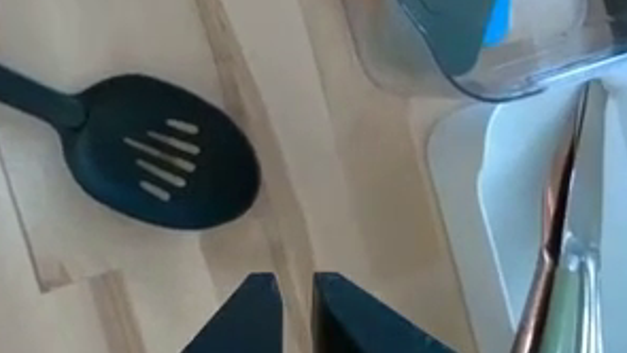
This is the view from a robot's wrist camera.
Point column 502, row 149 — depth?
0.412 meters
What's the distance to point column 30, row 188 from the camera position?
0.345 meters
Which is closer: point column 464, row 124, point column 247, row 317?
point column 247, row 317
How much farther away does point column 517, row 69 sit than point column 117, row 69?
0.065 meters
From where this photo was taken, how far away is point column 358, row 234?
0.396 meters
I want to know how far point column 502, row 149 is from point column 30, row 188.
0.263 meters
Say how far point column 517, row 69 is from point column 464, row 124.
0.077 meters
